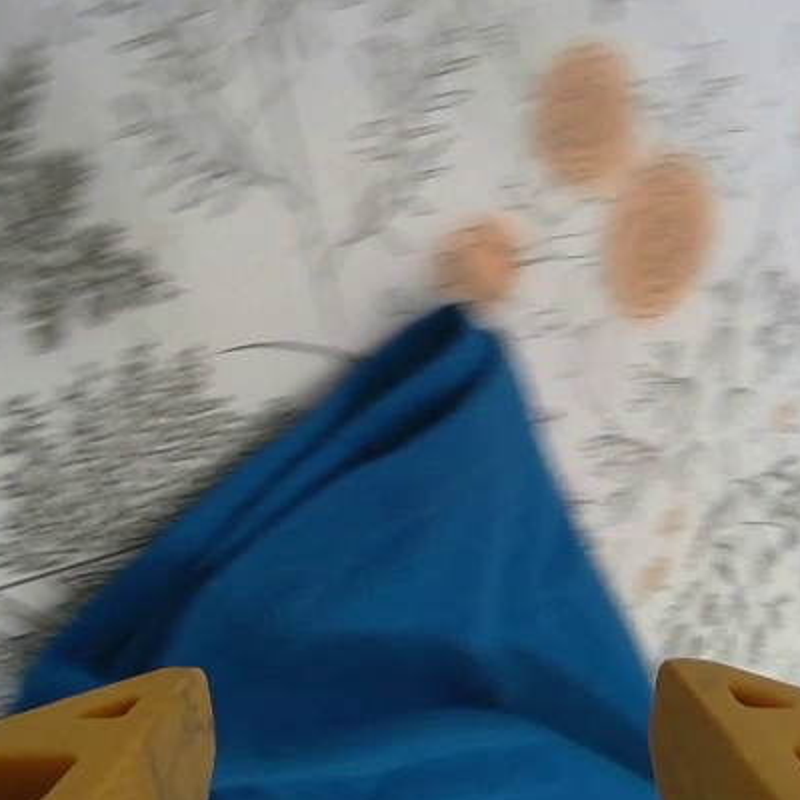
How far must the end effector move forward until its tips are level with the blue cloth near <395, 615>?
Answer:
0.068 metres
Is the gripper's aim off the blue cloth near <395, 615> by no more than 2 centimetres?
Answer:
no
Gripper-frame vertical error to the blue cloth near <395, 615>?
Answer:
0.044 metres down
